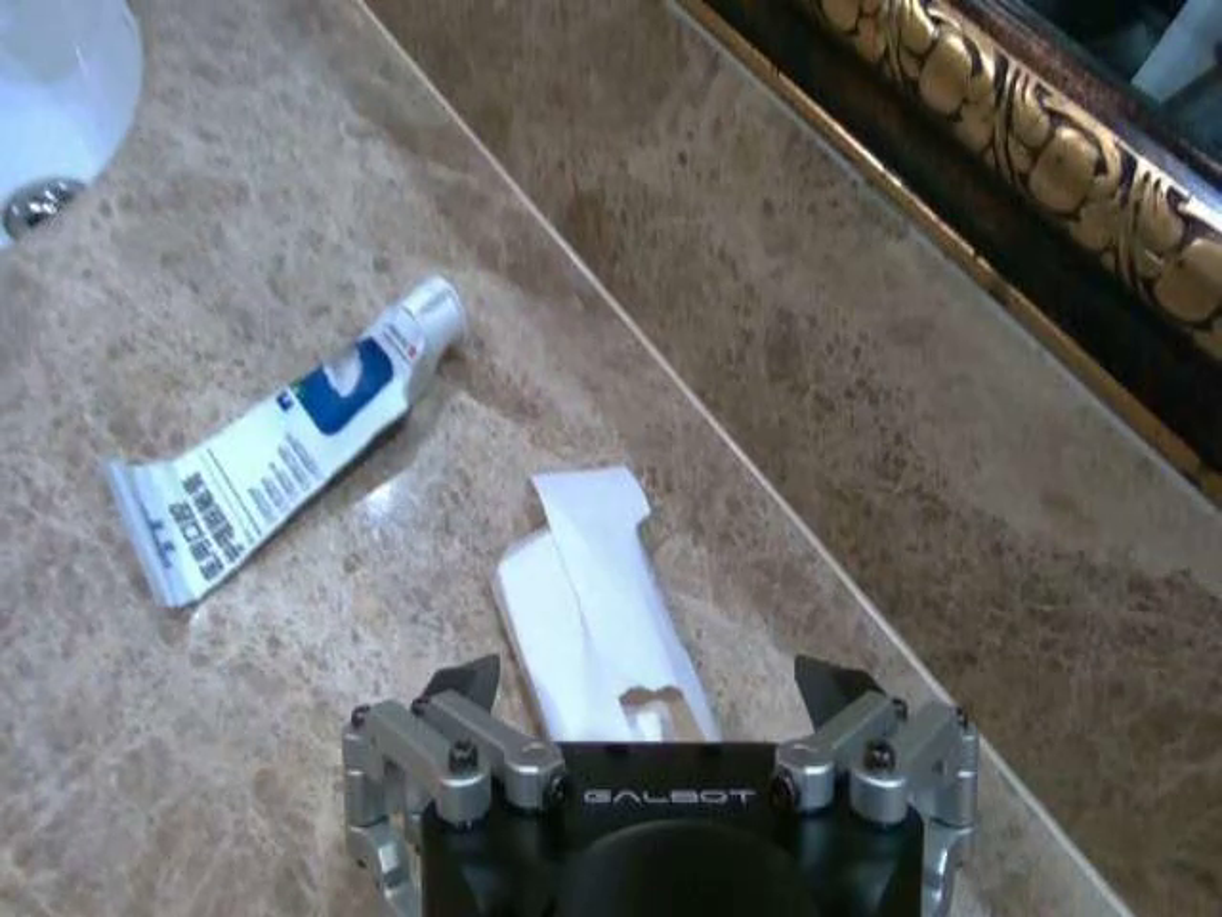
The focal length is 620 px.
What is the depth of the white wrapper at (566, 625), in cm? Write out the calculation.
Physical size ≈ 6.1 cm
Edges: (513, 643), (662, 595)
Size in the image = √((662 - 513)² + (643 - 595)²) = 157 px
Depth = focal length · physical size / size in the image = 620 · 6.1 / 157 = 24.1 cm
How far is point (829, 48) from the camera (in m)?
0.217
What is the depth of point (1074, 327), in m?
0.195
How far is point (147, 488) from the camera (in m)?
0.244
